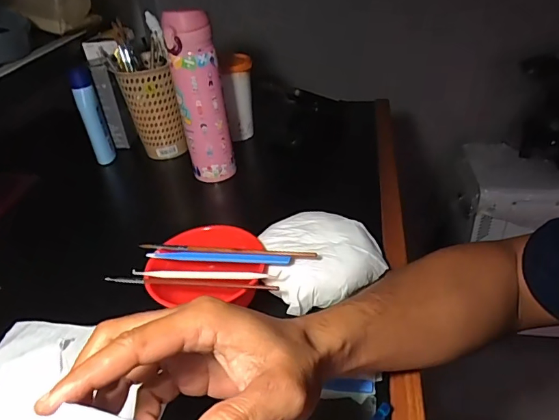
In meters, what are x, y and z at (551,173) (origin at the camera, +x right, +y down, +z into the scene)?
(0.627, -0.084, 1.012)

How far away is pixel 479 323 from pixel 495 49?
0.768 metres

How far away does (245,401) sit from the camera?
0.675 ft

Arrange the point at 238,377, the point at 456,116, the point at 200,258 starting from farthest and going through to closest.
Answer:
the point at 456,116, the point at 200,258, the point at 238,377

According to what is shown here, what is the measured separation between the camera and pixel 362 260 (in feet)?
1.382

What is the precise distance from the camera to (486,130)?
1095 millimetres

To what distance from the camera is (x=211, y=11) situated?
1.214 metres

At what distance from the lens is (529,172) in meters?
1.032

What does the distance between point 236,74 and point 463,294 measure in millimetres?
459

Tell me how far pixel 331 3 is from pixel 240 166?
0.440 metres

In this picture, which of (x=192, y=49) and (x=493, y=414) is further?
(x=493, y=414)

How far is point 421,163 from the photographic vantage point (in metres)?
1.152

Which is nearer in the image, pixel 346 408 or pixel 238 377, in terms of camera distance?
pixel 238 377

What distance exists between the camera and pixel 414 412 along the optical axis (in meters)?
0.326

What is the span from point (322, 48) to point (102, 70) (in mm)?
649

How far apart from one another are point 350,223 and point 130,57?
42.1 cm

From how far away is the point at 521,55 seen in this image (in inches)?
36.48

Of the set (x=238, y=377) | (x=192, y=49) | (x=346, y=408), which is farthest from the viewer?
(x=192, y=49)

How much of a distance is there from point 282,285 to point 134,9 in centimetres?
87.7

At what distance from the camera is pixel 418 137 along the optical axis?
1.166 meters

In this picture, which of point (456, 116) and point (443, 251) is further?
point (456, 116)

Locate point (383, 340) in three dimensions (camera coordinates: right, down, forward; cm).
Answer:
(7.2, 9.1, 30.4)

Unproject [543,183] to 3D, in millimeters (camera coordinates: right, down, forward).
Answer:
(606, -60, 1005)
